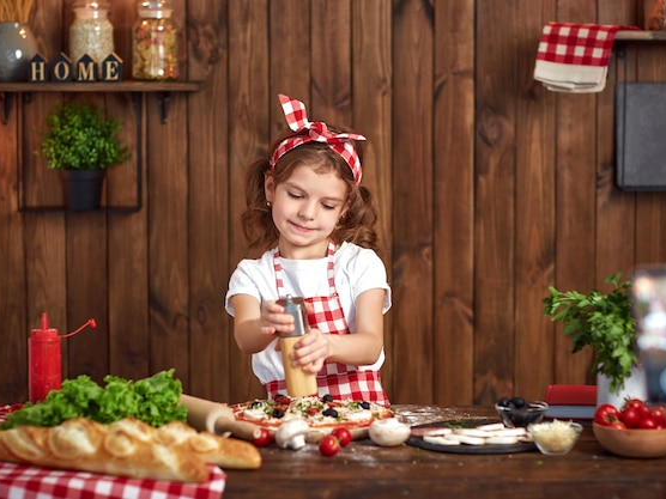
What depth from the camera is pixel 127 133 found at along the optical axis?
3.53m

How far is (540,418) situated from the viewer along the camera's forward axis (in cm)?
206

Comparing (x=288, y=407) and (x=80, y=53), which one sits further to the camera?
(x=80, y=53)

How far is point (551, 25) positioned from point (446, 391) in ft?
4.04

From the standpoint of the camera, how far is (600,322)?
6.74 feet

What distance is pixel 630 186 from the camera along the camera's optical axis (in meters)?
3.57

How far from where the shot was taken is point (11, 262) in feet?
11.7

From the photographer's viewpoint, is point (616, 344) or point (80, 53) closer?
point (616, 344)

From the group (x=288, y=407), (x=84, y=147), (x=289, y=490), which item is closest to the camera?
(x=289, y=490)

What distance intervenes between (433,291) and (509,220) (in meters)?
0.34

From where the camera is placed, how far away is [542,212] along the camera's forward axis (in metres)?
3.61

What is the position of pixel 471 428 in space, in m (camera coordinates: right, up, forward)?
(0.26, -0.33, 2.05)

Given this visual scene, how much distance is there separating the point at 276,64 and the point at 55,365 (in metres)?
1.63

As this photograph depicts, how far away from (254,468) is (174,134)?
75.0 inches

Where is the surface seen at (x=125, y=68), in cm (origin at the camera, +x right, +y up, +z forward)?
(-66, 58, 352)

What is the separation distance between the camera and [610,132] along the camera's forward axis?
360cm

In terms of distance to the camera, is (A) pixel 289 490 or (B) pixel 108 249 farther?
(B) pixel 108 249

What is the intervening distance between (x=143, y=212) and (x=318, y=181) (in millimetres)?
1227

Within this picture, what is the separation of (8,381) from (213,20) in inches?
52.9

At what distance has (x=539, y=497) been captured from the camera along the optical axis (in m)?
1.76

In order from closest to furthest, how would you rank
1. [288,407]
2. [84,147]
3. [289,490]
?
[289,490], [288,407], [84,147]

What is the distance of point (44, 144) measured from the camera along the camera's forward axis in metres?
3.39

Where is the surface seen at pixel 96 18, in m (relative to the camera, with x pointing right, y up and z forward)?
(-0.72, 0.71, 3.38)
